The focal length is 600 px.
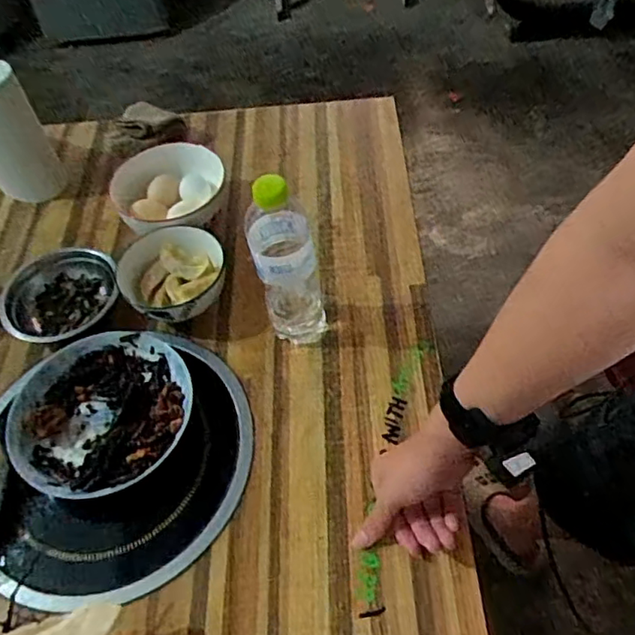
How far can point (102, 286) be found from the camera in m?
0.80

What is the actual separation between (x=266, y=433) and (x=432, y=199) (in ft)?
4.92

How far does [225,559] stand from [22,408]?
0.28 m

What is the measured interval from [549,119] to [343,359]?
1.89m

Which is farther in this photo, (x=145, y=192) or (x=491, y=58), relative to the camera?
(x=491, y=58)

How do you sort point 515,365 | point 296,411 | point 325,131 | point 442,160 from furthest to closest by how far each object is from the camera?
point 442,160 > point 325,131 > point 296,411 > point 515,365

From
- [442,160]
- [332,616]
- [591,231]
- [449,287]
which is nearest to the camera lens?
[591,231]

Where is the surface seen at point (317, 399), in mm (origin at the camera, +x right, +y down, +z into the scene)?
(0, 92, 672)

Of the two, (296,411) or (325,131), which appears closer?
(296,411)

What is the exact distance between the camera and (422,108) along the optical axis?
2.13 meters

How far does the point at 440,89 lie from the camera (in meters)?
2.15

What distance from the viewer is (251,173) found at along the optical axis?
3.067 ft

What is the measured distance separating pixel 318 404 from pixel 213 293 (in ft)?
0.61

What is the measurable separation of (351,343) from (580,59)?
2.09 meters

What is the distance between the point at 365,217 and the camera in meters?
0.81

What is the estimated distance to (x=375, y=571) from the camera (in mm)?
561

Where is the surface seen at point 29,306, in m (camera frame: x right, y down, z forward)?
(-0.373, -0.014, 0.779)

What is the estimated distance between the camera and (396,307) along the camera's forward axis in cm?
74.7

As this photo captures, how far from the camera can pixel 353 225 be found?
80.5 cm

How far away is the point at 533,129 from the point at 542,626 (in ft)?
5.45

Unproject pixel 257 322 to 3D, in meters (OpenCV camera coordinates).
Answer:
(-0.075, 0.006, 0.754)

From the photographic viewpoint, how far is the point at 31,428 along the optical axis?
25.34 inches

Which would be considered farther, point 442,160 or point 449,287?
point 442,160
